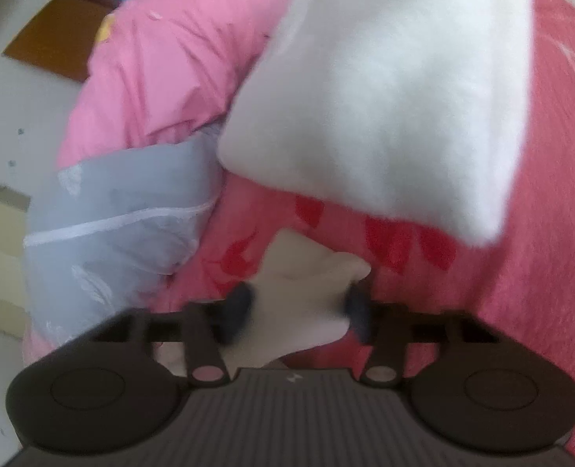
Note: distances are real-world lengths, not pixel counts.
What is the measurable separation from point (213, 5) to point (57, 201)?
0.278m

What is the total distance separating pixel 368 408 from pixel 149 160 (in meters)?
0.296

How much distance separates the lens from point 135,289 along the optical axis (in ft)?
1.046

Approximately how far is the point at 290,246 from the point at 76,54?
234.7cm

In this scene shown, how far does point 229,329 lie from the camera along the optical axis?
0.296ft

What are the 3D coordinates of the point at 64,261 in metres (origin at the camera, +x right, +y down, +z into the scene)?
(-0.246, 0.033, 0.256)

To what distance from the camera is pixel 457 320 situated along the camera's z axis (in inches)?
3.03

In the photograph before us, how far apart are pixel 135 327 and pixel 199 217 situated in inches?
8.91

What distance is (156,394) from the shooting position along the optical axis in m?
0.049

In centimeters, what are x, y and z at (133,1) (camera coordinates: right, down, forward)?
(-19.9, -29.2, 24.6)

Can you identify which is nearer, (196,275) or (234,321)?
(234,321)

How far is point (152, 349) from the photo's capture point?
0.071 m

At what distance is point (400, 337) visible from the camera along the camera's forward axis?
73 mm

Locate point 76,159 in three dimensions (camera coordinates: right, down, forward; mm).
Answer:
(-219, -75, 239)

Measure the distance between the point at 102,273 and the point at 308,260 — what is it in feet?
0.864

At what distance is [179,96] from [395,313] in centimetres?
29.8

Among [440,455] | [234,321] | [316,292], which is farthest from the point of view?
[316,292]

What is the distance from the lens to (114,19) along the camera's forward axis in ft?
0.835

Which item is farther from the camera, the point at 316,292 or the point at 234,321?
the point at 316,292

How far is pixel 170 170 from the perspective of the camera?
284mm

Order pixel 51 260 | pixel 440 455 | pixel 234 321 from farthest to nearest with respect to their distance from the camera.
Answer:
pixel 51 260 > pixel 234 321 > pixel 440 455

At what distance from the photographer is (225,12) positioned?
264mm
